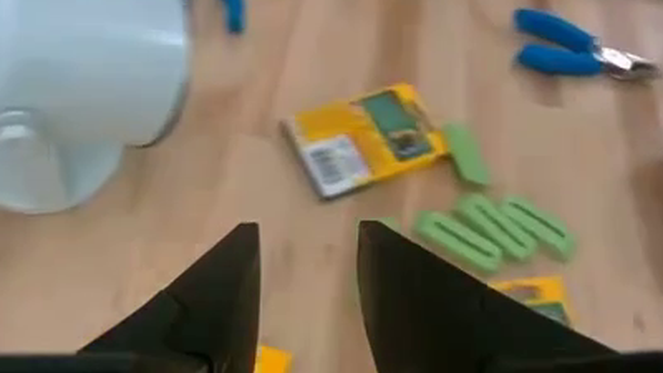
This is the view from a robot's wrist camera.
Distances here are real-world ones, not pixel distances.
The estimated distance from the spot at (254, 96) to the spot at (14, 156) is 0.203 meters.
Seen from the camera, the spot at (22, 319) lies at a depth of 0.298 meters.
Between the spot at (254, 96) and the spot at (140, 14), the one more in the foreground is the spot at (140, 14).
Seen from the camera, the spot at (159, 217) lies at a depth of 0.349 meters.
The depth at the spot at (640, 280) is 0.414 meters.
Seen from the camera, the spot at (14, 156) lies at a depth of 0.245 meters.
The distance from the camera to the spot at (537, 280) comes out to 0.379 meters.
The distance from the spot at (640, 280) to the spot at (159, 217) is 0.341 meters.
